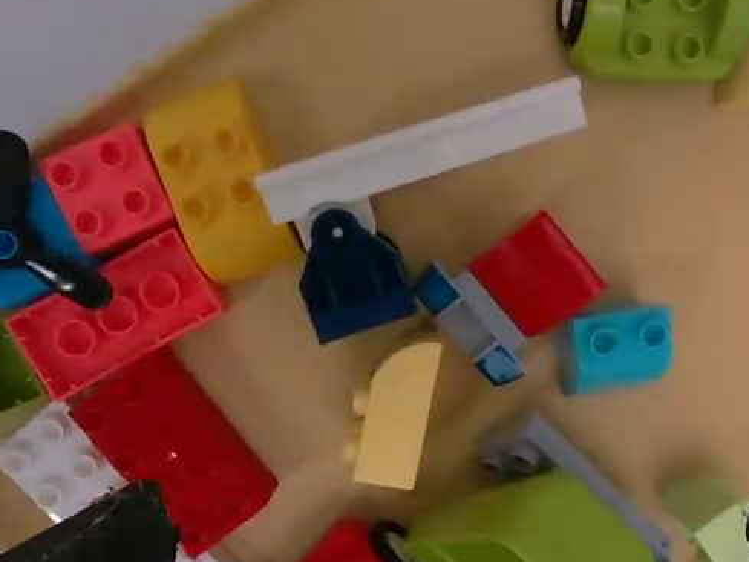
Scanning the image column by column from right to left, which do you reach first, the yellow studded block located at [207, 149] or the blue block located at [610, 349]?
The blue block.
Which of the green block located at [538, 556] or the yellow studded block located at [207, 149] sits with a smaller gap to the image's upper border?
The yellow studded block.
In the camera image, the blue block located at [610, 349] is present on which side of the yellow studded block located at [207, 149]: left or right?
Right.
After spinning the image half a turn, is the green block located at [538, 556] on the right-hand side?
No.
